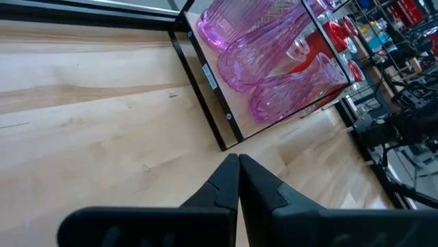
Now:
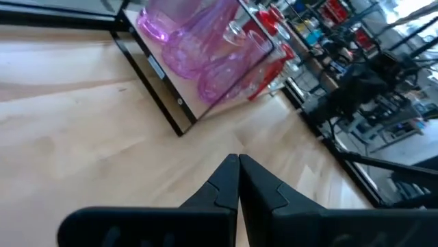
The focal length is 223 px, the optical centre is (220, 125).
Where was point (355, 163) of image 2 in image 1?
[407, 198]
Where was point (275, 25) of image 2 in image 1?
[345, 41]
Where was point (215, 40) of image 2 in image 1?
[276, 56]
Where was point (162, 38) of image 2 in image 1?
[220, 45]
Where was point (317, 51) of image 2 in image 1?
[379, 57]
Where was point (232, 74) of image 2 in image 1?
[289, 95]
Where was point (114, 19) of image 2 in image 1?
[174, 20]
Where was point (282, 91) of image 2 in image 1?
[335, 105]
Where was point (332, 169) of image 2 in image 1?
[378, 199]
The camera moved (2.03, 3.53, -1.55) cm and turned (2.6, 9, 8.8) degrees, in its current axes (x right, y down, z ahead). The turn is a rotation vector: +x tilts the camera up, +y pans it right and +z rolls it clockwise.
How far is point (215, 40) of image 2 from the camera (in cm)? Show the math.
Same point in image 1: (276, 56)
Lens distortion: small
Without the rotation = (276, 56) rotated by (-2.6, -9, -8.8) degrees = (230, 64)
Disparity in y = 64 - 40 = 24 px
Pixels from centre = 64 - 125 = -61 px
Depth = (focal length × move down - pixels from centre × move ahead) / disparity = (223 × 3.53 - (-61) × (-1.55)) / 24 = (787.19 - 94.55) / 24 = 692.64 / 24 = 28.9 cm
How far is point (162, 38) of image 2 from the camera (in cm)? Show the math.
Same point in image 1: (220, 45)
Lens distortion: small
Without the rotation = (220, 45) rotated by (-2.6, -9, -8.8) degrees = (174, 59)
Disparity in y = 59 - 38 = 21 px
Pixels from centre = 59 - 125 = -66 px
Depth = (focal length × move down - pixels from centre × move ahead) / disparity = (223 × 3.53 - (-66) × (-1.55)) / 21 = (787.19 - 102.3) / 21 = 684.89 / 21 = 32.6 cm
